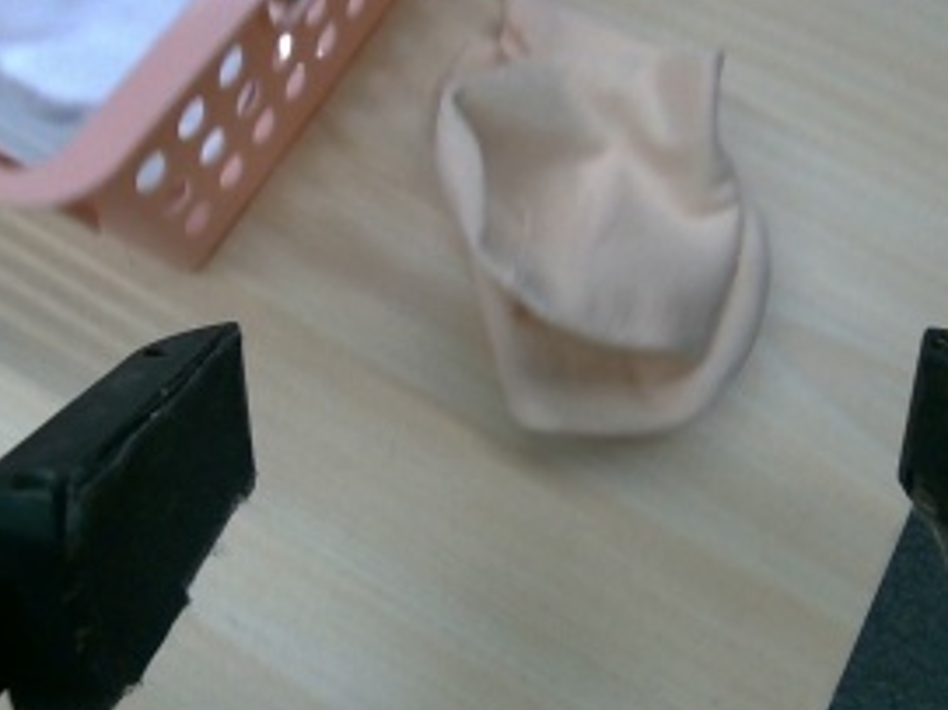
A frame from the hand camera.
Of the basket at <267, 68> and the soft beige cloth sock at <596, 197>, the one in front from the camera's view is the basket.
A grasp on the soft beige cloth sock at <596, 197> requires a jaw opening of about 8 cm.
